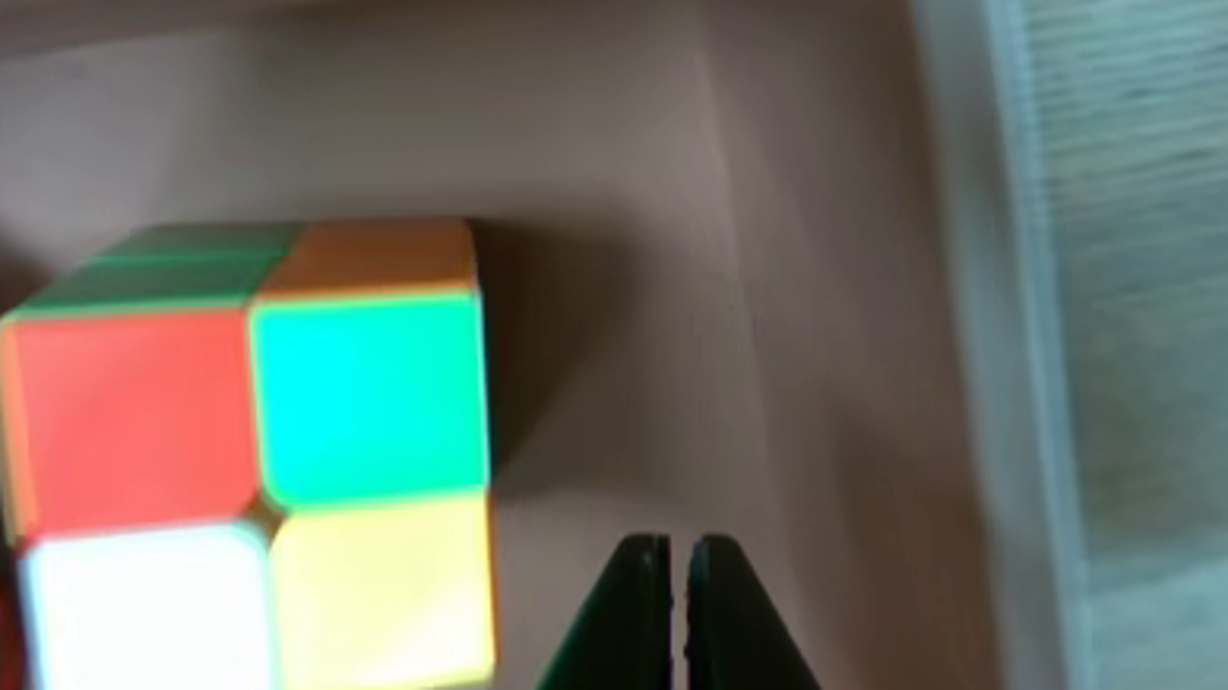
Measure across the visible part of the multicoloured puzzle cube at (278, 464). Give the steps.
Physical span ≈ 5.0 cm
Endpoints: (9, 504), (485, 435)
Span in pixels = sqrt((485 - 9)^2 + (504 - 435)^2) = 481 px
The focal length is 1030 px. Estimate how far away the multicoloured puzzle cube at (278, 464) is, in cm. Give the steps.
Distance = focal length * physical span / span in pixels = 1030 * 5.0 / 481 = 10.7 cm
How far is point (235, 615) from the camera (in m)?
0.116
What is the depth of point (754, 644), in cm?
7.0
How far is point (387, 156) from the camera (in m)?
0.163
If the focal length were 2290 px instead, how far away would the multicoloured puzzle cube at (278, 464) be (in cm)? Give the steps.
Distance = focal length * physical span / span in pixels = 2290 * 5.0 / 481 = 23.8 cm
